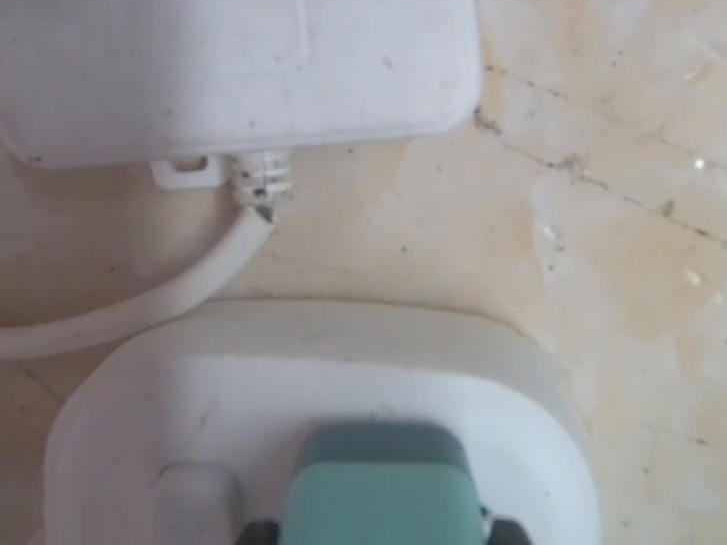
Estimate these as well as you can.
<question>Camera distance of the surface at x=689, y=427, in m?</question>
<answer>Approximately 0.138 metres</answer>
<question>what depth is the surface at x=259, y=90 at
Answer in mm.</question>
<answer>Approximately 99 millimetres</answer>
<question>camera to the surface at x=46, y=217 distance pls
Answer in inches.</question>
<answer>Approximately 5.7 inches</answer>
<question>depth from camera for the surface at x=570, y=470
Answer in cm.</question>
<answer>Approximately 11.2 centimetres</answer>
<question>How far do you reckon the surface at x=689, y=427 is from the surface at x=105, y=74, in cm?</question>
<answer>Approximately 12.4 centimetres</answer>
